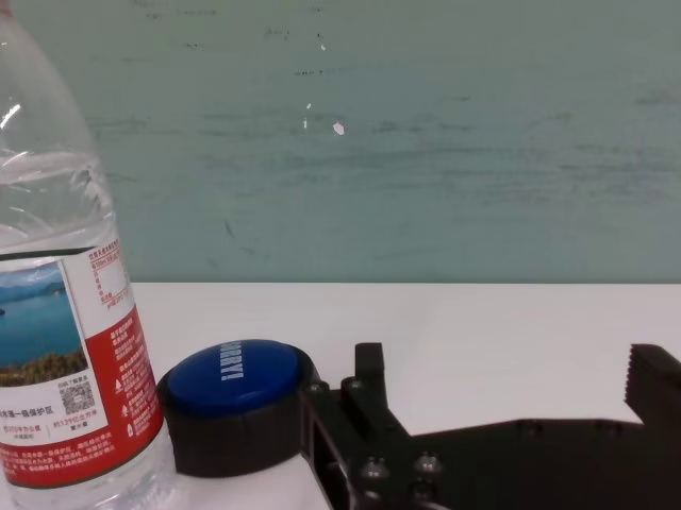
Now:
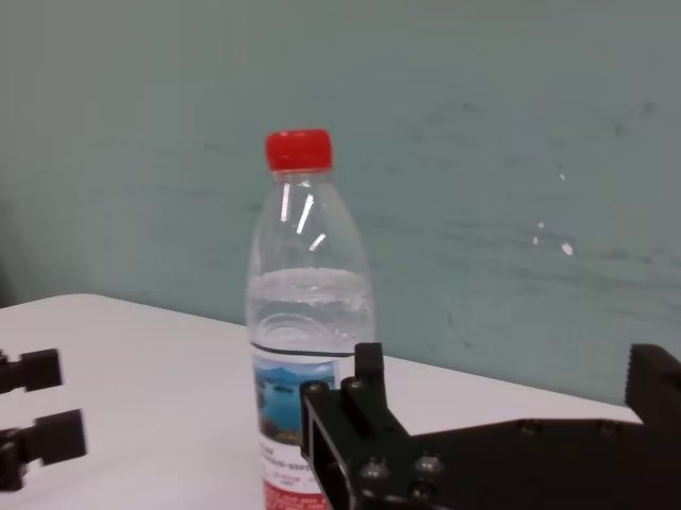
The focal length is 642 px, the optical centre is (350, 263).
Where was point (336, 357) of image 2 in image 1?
[62, 255]
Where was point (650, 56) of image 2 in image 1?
out of view
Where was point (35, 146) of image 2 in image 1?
out of view
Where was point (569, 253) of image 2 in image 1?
[341, 133]
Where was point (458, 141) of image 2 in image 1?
[202, 17]
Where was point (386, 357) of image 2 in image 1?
[162, 283]
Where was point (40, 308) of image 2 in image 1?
out of view
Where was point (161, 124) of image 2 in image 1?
out of view
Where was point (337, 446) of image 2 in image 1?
on the gripper
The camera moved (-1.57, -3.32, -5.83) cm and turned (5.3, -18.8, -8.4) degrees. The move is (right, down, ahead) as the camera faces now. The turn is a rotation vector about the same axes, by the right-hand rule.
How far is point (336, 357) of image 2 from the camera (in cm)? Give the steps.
Same point in image 1: (62, 255)
Lens distortion: small
Without the rotation = (62, 255) rotated by (-5.3, 18.8, 8.4) degrees = (289, 289)
Shift in y = 289 - 357 = -68 px
Pixels from centre = 289 - 263 = 26 px
Depth = (focal length * move down - pixels from centre * move ahead) / shift = (642 * (-3.32) - 26 * (-5.83)) / (-68) = (-2131.44 - (-151.58)) / (-68) = -1979.86 / (-68) = 29.1 cm
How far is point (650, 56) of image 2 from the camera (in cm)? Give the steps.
Same point in image 1: out of view, so can't triangulate
Depth ≈ 46.3 cm
